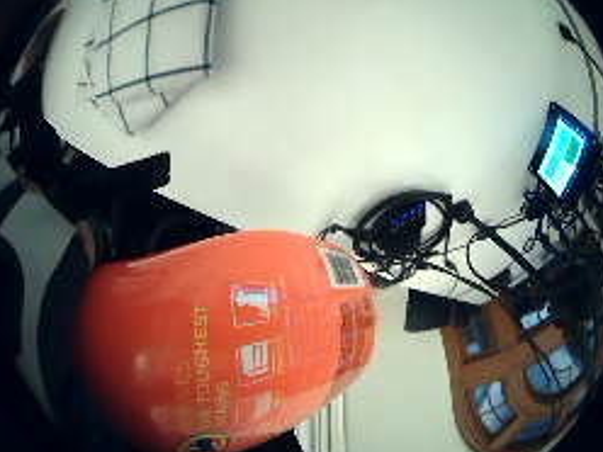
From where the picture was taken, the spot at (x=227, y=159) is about 0.200 m away.
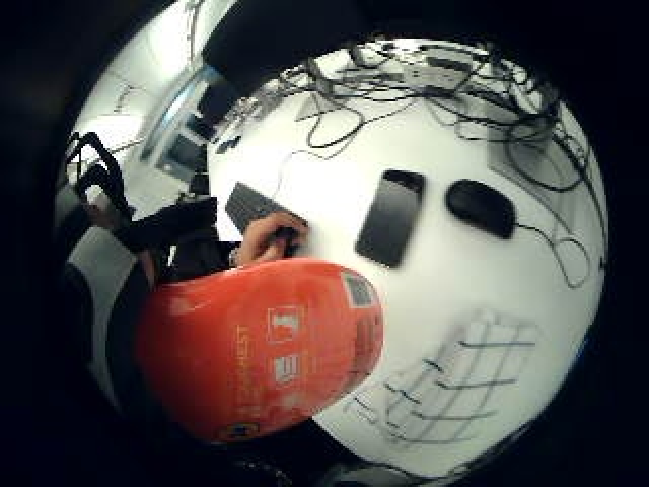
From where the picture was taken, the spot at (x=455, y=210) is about 0.153 m away.
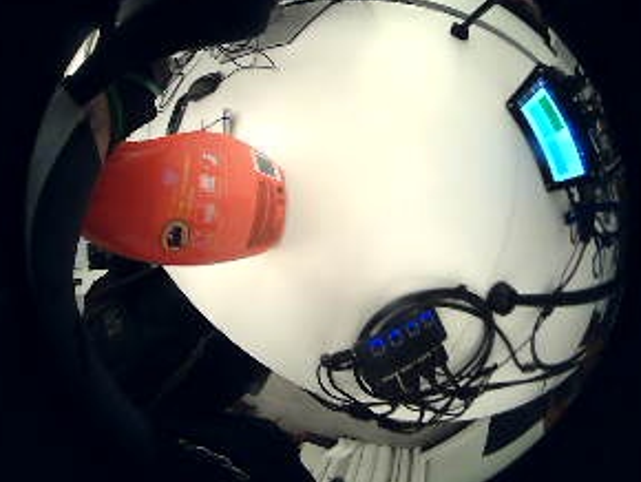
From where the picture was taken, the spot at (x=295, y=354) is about 0.210 m away.
